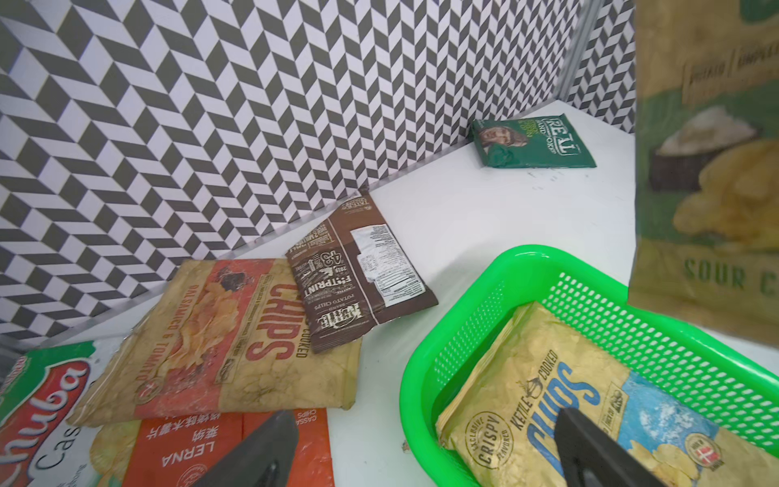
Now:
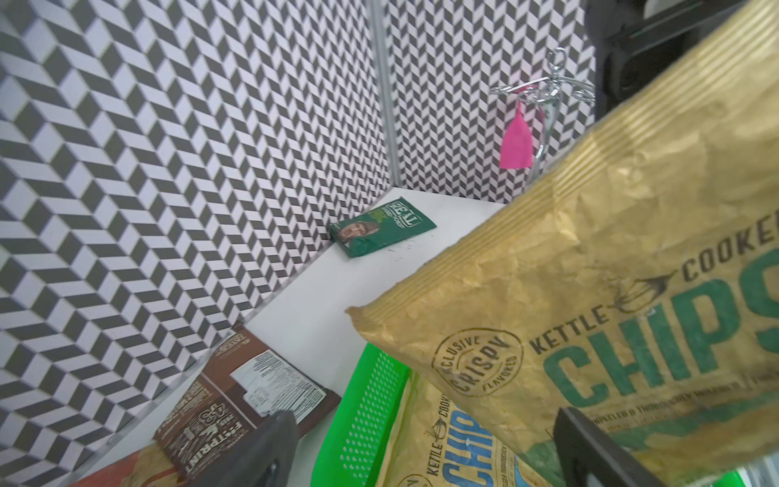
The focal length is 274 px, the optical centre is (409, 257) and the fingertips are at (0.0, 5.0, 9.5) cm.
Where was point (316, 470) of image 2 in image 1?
[412, 362]
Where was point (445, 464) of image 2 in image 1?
[531, 424]
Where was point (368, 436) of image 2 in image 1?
[459, 352]
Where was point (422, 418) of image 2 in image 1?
[518, 366]
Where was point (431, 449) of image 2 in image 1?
[520, 401]
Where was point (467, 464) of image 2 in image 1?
[550, 436]
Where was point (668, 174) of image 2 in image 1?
out of view
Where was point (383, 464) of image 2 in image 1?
[465, 385]
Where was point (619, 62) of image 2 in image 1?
out of view
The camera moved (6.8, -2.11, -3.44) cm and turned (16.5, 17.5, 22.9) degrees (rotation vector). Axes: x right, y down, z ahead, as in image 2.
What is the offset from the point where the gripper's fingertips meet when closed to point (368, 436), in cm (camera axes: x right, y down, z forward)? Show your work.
Match in image 1: (459, 352)
Lens distortion: small
Corrected for the turn = (459, 352) rotated by (-16.5, -17.5, -22.9) degrees = (431, 432)
Parallax in x = 431 - 368 = 63 px
Pixels from centre = 431 - 409 = 22 px
Depth = (focal length × move right - pixels from centre × move ahead) / parallax = (274 × 6.8 - 22 × (-3.44)) / 63 = (1863.2 - (-75.68)) / 63 = 1938.88 / 63 = 30.8 cm
Right of the camera ≈ -4.8 cm
Down from the camera ≈ 18.8 cm
From the fingertips = (right, down, depth) - fingertips = (-4.8, 18.8, 30.8) - (0.0, 5.0, 9.5) = (-4.8, 13.8, 21.3) cm
Is that point where the fingertips would close? no
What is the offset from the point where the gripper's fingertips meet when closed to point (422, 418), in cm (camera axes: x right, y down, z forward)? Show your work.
Match in image 1: (518, 366)
Lens distortion: small
Corrected for the turn = (518, 366) rotated by (-16.5, -17.5, -22.9) degrees = (489, 413)
Parallax in x = 489 - 422 = 67 px
Pixels from centre = 489 - 409 = 80 px
Depth = (focal length × move right - pixels from centre × move ahead) / parallax = (274 × 6.8 - 80 × (-3.44)) / 67 = (1863.2 - (-275.2)) / 67 = 2138.4 / 67 = 31.9 cm
Right of the camera ≈ 1.3 cm
Down from the camera ≈ 17.5 cm
From the fingertips = (right, down, depth) - fingertips = (1.3, 17.5, 31.9) - (0.0, 5.0, 9.5) = (1.3, 12.5, 22.4) cm
Is that point where the fingertips would close? no
